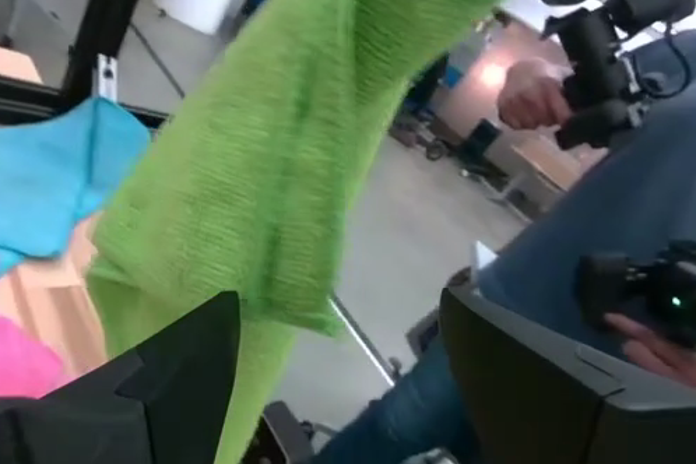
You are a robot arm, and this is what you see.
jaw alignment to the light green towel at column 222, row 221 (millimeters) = left 28 and up 20
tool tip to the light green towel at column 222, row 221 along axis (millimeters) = 9
